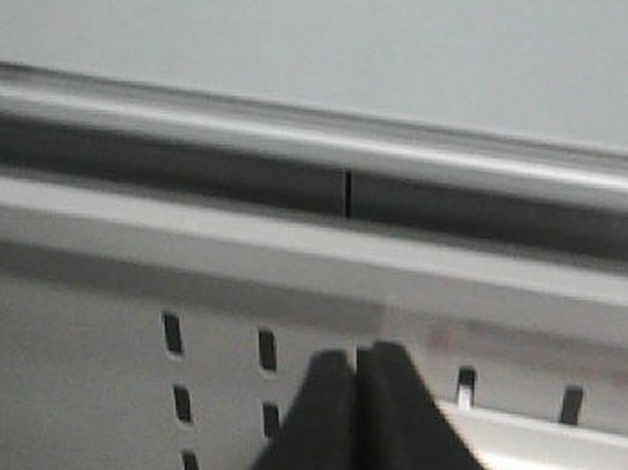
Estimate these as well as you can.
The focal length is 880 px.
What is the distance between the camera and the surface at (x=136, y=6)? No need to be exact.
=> 27 cm
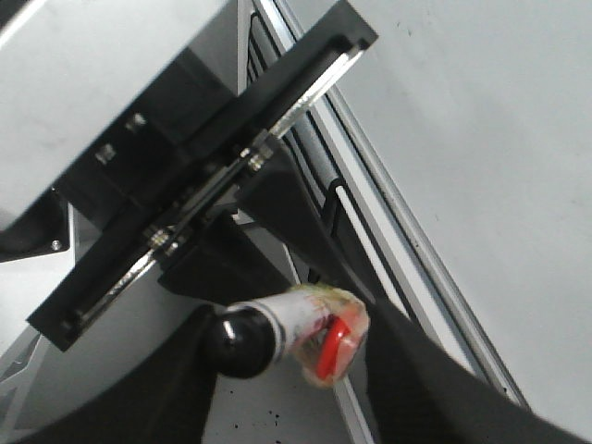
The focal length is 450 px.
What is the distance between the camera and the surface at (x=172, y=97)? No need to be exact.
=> 13 cm
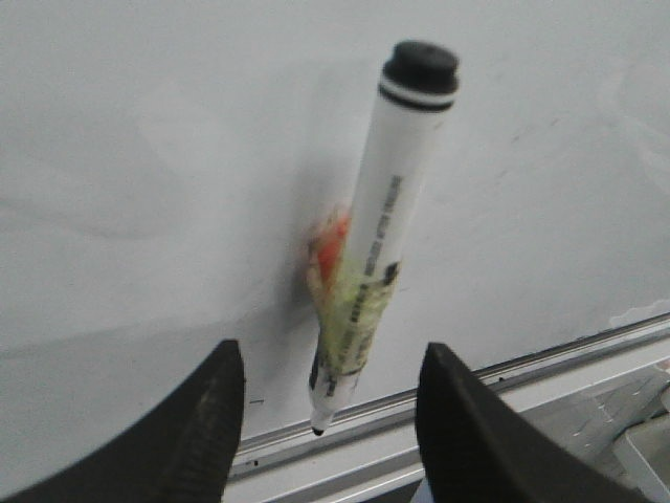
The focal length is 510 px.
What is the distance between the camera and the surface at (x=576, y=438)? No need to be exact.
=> 43 cm
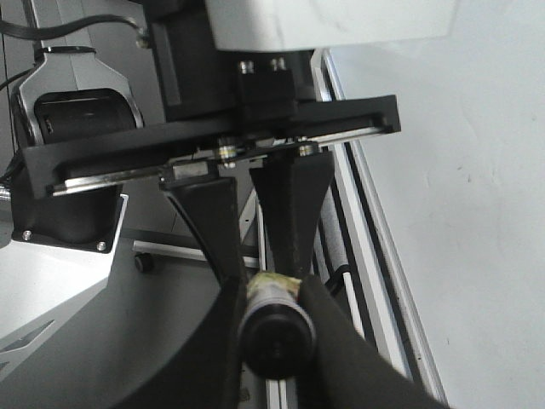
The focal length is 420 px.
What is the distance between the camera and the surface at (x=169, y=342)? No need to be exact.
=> 109 cm
